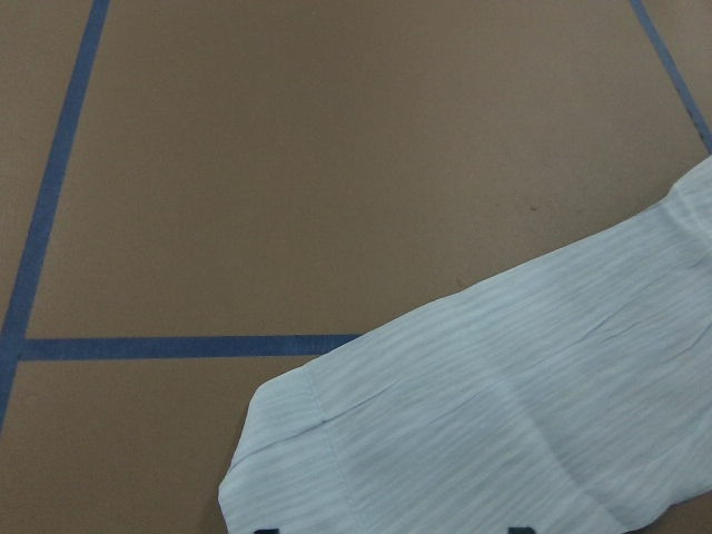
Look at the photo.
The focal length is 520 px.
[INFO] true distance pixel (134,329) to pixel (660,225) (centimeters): 29
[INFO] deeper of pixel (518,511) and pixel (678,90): pixel (678,90)
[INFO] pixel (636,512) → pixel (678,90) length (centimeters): 30
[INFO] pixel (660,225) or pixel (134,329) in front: pixel (134,329)
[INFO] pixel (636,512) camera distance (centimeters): 22
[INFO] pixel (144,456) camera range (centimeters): 21
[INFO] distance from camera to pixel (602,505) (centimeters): 22
